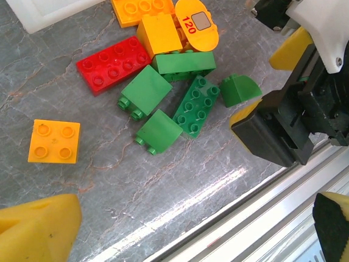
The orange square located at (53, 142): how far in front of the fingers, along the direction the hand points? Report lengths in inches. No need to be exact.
3in
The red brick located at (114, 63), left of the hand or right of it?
left
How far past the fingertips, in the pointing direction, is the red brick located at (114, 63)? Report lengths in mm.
156mm
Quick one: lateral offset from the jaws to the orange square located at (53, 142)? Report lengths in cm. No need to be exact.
left 11cm
